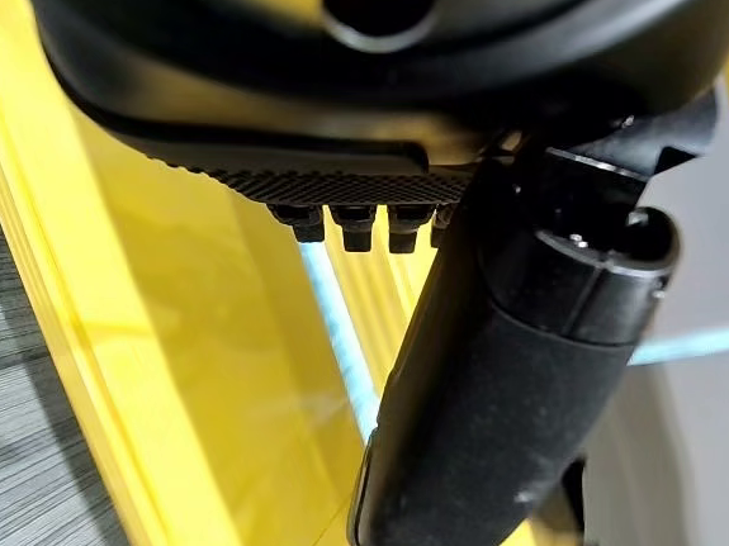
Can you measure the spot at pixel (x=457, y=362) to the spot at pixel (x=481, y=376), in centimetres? about 0.5 centimetres
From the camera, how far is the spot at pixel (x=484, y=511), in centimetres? about 8.0 centimetres
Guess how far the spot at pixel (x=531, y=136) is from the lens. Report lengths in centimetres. about 5.9 centimetres
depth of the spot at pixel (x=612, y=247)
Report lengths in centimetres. about 6.0 centimetres
